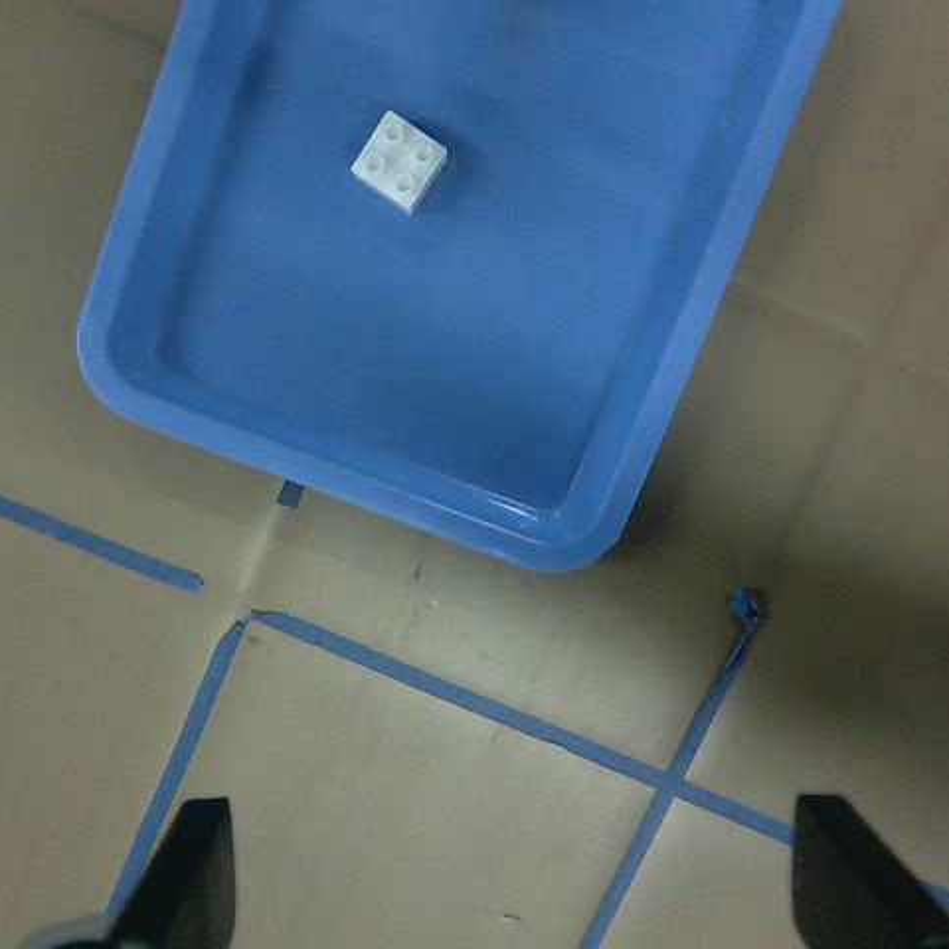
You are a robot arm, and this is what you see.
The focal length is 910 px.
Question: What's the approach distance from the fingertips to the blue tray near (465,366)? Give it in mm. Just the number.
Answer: 293

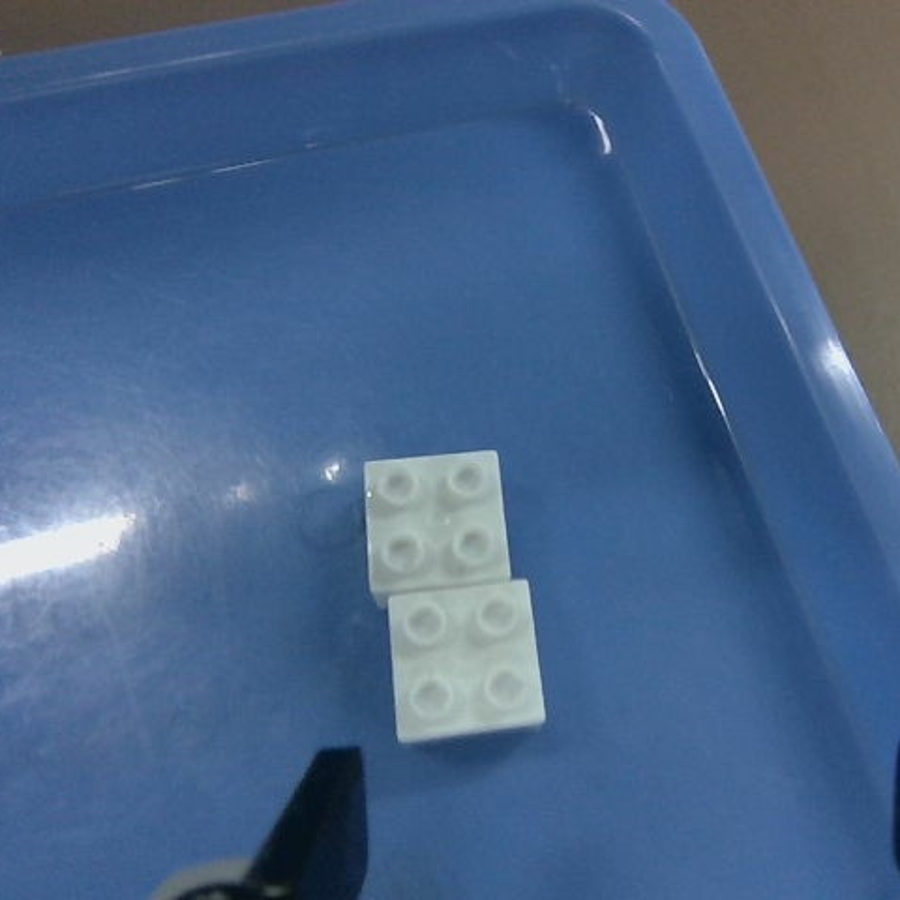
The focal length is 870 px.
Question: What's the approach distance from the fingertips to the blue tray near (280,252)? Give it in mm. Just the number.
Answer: 96

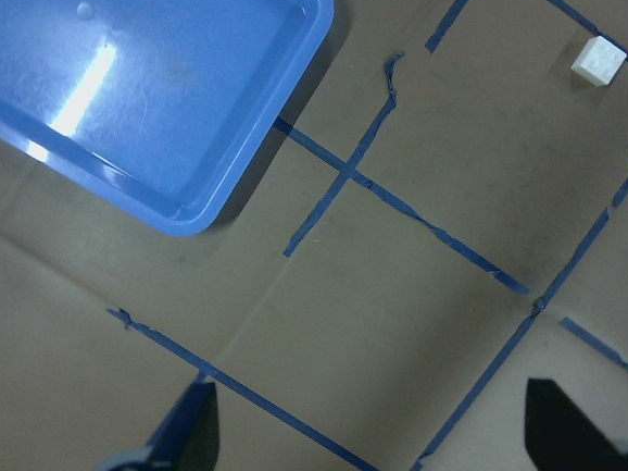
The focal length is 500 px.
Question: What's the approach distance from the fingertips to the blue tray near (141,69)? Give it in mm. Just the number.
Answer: 316

